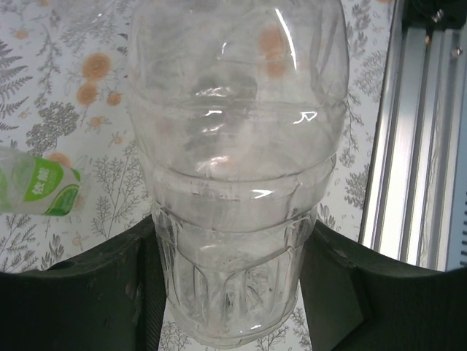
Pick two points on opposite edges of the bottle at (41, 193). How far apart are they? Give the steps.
Actual size: about 5.6 cm
Edge pixels: (40, 214), (43, 158)
Size in pixels = sqrt((43 - 40)^2 + (214 - 158)^2) = 56 px
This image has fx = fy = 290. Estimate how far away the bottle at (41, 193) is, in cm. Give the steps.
Depth = focal length * actual size / size in pixels = 290 * 5.6 / 56 = 29.0 cm
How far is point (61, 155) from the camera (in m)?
0.365
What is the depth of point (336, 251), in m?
0.086
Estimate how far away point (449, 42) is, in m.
0.352
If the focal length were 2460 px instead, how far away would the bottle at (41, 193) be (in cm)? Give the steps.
Depth = focal length * actual size / size in pixels = 2460 * 5.6 / 56 = 246.0 cm
